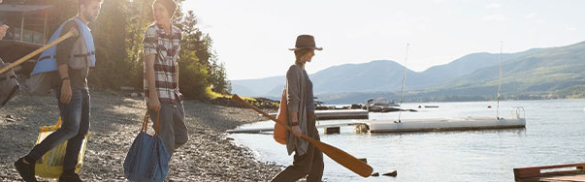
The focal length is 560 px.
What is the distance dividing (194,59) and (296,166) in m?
47.1

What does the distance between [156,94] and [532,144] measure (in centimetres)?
2949

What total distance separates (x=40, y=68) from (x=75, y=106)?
57 centimetres

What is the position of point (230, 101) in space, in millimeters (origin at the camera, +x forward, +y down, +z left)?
(57054, 1019, 6118)

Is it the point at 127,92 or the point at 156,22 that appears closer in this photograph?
the point at 156,22

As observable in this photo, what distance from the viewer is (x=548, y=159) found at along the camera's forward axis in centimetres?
2403

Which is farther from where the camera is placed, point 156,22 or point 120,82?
point 120,82

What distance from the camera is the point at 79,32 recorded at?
21.9ft

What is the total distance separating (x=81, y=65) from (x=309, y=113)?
267 centimetres

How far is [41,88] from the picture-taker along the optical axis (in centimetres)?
661

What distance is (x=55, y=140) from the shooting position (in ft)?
22.1

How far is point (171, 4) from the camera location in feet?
21.6

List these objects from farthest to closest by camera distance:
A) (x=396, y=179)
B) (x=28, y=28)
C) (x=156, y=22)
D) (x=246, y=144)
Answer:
(x=28, y=28), (x=246, y=144), (x=396, y=179), (x=156, y=22)

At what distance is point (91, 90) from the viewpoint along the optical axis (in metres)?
37.7

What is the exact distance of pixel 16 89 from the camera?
22.0 ft

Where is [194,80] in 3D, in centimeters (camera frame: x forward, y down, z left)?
(5065, -90, 855)

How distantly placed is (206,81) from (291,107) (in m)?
48.2

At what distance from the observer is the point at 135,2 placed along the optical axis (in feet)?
200

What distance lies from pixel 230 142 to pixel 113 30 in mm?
30571

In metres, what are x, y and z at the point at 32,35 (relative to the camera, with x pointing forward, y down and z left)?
(36.44, -3.44, 15.95)

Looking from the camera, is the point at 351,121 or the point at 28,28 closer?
the point at 28,28

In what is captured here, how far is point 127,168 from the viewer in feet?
21.4

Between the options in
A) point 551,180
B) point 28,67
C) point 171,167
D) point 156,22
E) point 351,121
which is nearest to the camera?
point 156,22
